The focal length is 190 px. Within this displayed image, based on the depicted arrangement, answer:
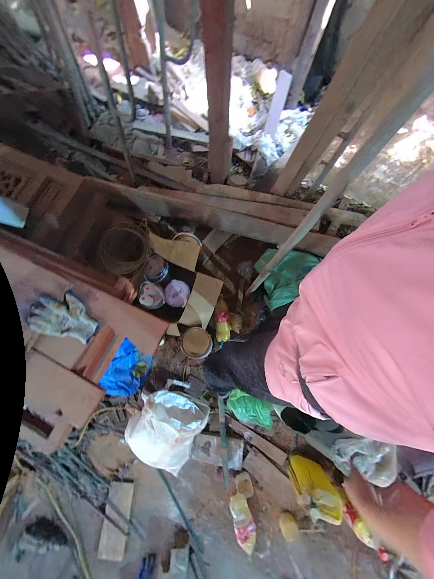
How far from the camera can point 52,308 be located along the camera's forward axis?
57.6cm

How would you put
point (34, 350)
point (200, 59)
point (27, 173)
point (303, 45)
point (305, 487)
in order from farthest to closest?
point (200, 59)
point (303, 45)
point (27, 173)
point (305, 487)
point (34, 350)

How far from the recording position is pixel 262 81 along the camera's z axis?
1.45 metres

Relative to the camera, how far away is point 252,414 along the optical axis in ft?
3.58

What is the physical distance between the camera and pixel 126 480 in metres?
1.09

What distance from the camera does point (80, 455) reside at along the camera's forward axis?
3.691 ft

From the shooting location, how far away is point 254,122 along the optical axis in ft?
4.58

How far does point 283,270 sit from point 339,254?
1023 mm

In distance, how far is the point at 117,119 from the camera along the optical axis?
1.49 m

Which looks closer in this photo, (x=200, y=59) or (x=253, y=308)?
(x=253, y=308)

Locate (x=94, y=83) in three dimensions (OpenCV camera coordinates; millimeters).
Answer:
(-1013, -1706, 1537)

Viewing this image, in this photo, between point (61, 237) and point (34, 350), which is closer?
point (34, 350)

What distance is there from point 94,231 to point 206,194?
736 millimetres

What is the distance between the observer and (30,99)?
4.111 feet

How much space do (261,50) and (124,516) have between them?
3379 millimetres

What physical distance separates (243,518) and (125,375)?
1.02 meters

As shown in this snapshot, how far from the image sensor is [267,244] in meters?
1.29

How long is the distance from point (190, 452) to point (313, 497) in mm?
637

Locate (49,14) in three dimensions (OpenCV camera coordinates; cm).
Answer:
(-117.7, -192.7, 130.0)

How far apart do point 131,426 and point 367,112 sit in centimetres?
205.3

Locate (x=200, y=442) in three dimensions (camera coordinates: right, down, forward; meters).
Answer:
(-0.095, 0.906, 1.101)

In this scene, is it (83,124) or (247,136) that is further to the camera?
(83,124)

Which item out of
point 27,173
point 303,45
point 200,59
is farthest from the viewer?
point 200,59
